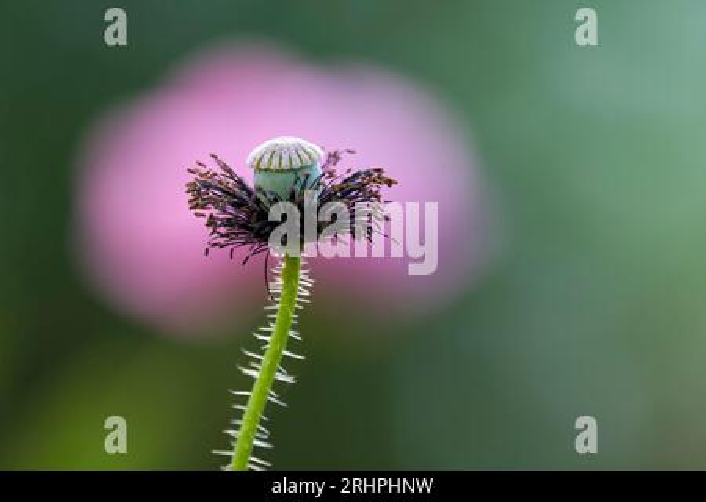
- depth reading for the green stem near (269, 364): 7 in
